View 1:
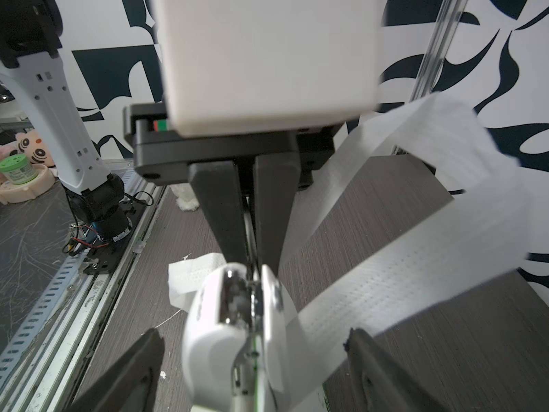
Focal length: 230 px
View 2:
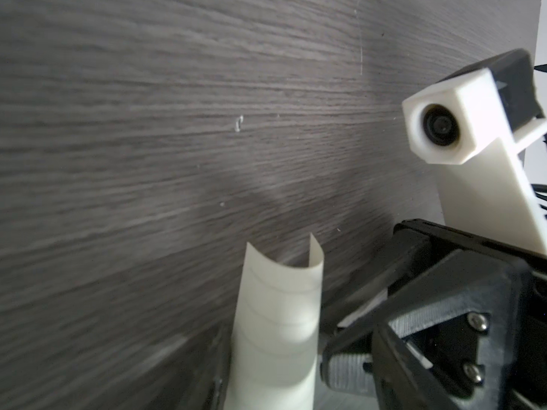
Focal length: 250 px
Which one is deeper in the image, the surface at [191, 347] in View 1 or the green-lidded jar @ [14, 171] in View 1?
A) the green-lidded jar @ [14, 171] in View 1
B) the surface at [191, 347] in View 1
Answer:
A
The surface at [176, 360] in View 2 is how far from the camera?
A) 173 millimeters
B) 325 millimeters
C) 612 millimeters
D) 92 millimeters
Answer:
D
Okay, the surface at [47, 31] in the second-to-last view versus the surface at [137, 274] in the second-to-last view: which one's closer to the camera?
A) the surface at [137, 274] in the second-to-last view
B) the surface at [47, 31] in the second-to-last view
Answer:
B
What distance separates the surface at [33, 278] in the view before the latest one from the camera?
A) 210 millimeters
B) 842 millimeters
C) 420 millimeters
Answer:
C
